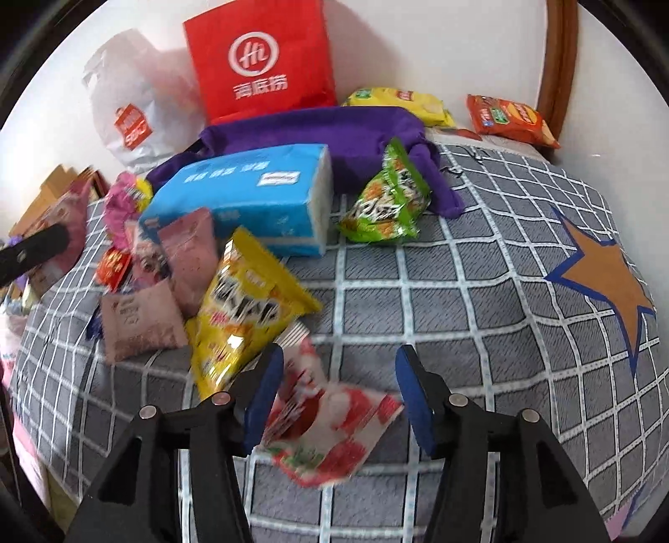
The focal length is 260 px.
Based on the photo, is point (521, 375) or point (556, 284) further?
point (556, 284)

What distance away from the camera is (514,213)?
0.203 metres

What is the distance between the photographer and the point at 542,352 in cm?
11.5

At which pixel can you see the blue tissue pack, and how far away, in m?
(250, 200), 0.150 m

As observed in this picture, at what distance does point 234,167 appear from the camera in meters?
0.174

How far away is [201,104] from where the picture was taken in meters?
0.358

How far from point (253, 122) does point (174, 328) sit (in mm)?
365

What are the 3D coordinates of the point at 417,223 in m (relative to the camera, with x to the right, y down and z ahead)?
(0.065, -0.051, 0.204)

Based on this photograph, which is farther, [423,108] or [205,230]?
[423,108]

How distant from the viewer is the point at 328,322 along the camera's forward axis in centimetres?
15.6

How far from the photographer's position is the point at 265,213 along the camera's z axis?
0.154 m

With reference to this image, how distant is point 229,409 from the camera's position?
7.1cm

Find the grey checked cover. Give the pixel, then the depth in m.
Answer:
(460, 292), 0.160 m

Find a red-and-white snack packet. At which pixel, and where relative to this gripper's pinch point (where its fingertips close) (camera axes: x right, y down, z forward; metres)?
(330,417), offset (-0.005, 0.021, -0.028)

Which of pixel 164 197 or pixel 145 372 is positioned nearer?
pixel 145 372

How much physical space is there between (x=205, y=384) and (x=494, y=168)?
354mm

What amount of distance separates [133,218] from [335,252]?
23.3cm

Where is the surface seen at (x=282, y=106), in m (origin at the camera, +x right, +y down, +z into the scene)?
(-0.095, -0.297, 0.348)

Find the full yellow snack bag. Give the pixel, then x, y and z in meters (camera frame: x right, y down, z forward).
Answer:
[247, 309], at (-0.045, 0.012, 0.121)

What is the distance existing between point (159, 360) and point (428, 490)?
18.1cm

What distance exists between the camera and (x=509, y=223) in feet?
0.638
